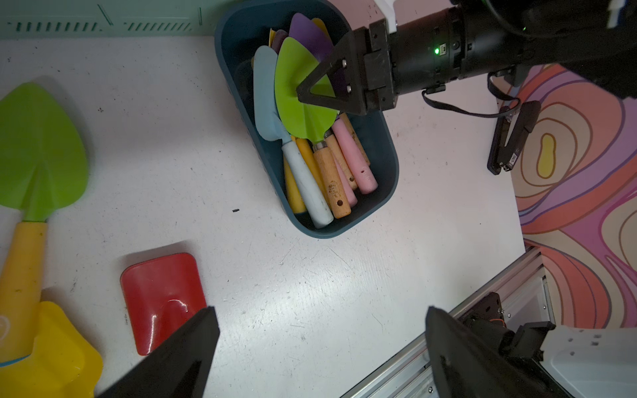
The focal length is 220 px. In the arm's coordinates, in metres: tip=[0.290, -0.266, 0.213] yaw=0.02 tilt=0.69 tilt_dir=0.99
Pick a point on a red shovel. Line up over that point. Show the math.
Red shovel: pixel (162, 299)
Going straight down, the gripper lands at: (252, 252)
Offset right in the picture ≈ -0.090 m
Offset up in the picture ≈ -0.036 m
Picture right, in the arm's axes = (cos(yaw), sin(yaw)) = (cos(0.02), sin(0.02)) = (1.000, 0.020)
Picture up, in the arm's axes = (-sin(yaw), cos(yaw)) = (-0.020, 1.000)
Move = offset right · picture right + offset up · picture up = -0.090 · (1.000, 0.020) + (-0.036) · (-0.020, 1.000) = (-0.089, -0.038) m
New position = tip + move = (0.290, -0.266) + (-0.089, -0.038) = (0.201, -0.304) m
Length of the move = √((-0.089)² + (-0.038)²) = 0.097 m
Already lined up (within 0.02 m)? 0.097 ≥ 0.02, so no
